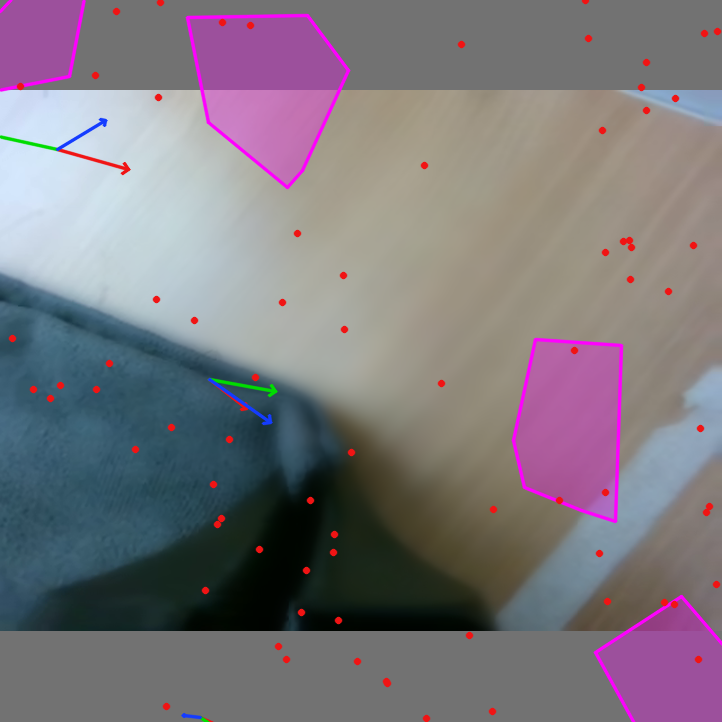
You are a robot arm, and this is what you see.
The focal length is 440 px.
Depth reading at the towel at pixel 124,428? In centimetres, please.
15.3
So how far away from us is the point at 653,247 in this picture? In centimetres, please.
11.6
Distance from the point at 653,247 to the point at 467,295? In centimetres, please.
5.0
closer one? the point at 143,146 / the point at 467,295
point at 467,295
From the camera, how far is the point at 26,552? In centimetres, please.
15.0
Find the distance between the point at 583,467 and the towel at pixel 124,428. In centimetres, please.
14.6
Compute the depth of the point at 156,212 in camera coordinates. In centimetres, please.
19.1
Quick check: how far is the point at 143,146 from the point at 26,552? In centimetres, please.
17.8
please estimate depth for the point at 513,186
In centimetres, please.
13.5
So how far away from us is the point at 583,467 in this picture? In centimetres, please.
10.9
